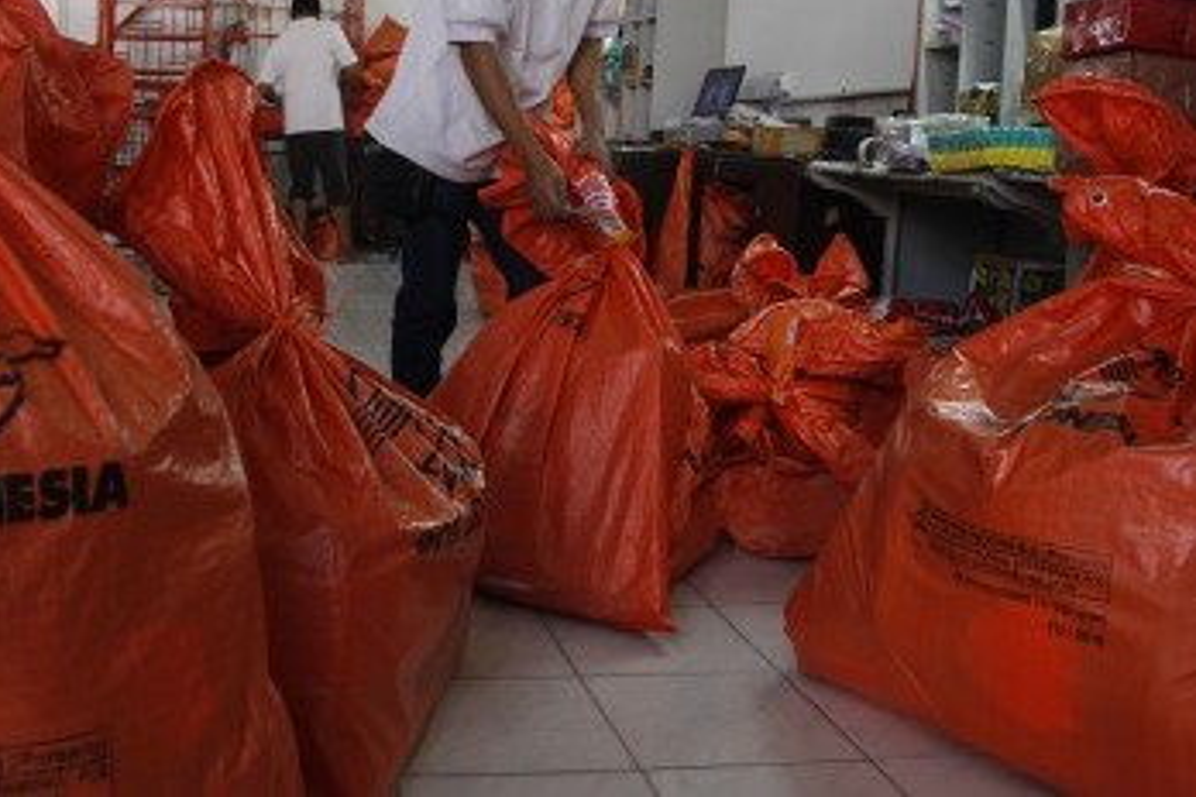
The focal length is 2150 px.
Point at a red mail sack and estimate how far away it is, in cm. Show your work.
Position in the image: (582, 441)
Endpoints: (575, 259), (589, 616)
Size in pixels = √((589 − 575)² + (616 − 259)²) = 357 px
Physical size ≈ 74.1 cm
Distance from the camera = focal length × physical size / size in pixels = 2150 × 74.1 / 357 = 446.3 cm
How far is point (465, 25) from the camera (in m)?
4.75
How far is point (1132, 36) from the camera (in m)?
5.30
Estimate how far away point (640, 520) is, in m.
4.36
